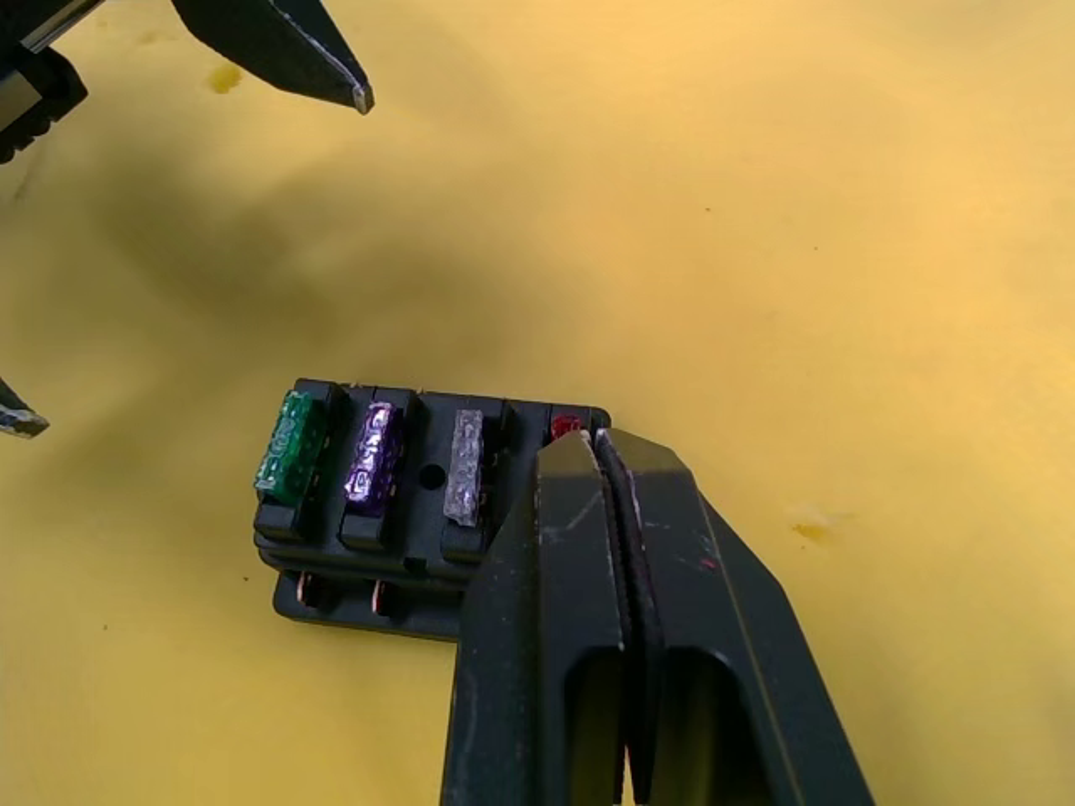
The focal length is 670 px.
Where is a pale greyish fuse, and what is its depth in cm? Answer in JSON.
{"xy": [464, 474], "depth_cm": 12.4}
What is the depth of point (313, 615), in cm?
13.5
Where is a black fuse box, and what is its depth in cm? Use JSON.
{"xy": [393, 571], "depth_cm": 12.7}
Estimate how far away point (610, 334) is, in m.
0.163
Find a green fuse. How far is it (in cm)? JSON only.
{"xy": [286, 471], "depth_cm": 12.4}
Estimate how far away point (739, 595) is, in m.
0.065
